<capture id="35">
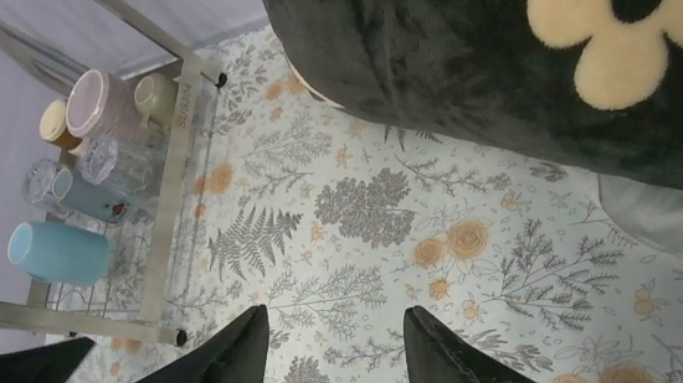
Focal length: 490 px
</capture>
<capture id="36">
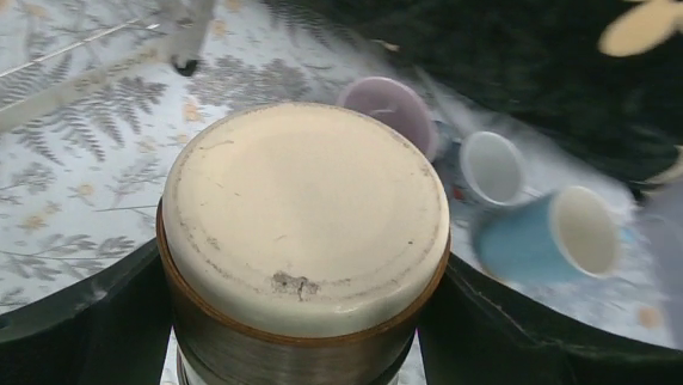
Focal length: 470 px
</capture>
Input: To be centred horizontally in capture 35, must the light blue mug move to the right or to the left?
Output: Right.
